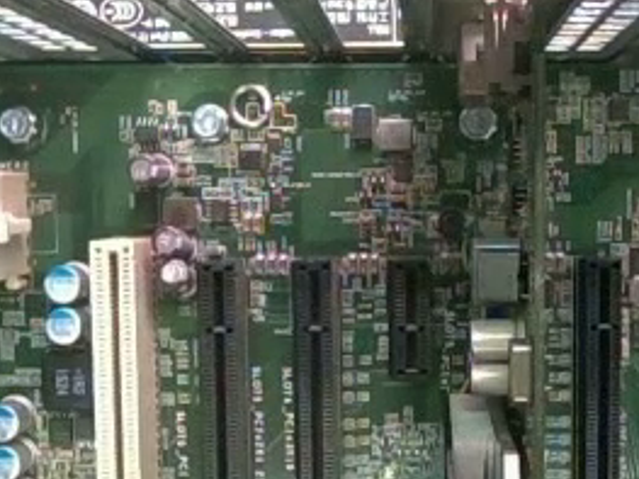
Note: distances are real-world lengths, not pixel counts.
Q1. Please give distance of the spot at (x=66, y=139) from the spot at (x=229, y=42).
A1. around 1.8 inches

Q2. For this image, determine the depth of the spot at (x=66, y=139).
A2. around 8.6 inches

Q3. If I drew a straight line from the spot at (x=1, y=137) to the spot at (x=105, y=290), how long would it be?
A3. around 1.7 inches

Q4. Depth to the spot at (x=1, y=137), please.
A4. around 8.6 inches

